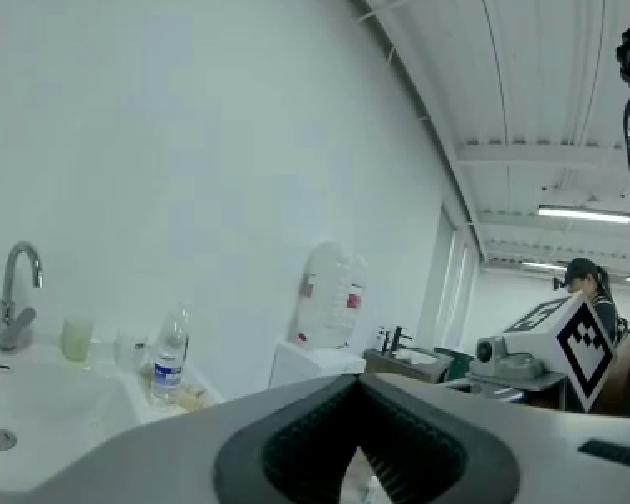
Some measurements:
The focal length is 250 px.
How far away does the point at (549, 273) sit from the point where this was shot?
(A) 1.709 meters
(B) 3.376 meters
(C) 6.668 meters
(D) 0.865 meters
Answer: B
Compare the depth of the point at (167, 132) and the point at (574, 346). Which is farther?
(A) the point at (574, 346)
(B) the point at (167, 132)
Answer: B
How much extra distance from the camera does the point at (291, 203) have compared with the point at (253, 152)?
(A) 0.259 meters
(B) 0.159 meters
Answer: B
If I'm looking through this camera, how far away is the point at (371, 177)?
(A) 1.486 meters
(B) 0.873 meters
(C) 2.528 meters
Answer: A
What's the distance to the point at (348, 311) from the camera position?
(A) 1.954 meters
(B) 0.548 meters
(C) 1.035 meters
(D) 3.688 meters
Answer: C
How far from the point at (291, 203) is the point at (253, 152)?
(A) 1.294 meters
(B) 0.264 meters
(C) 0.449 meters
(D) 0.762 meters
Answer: B
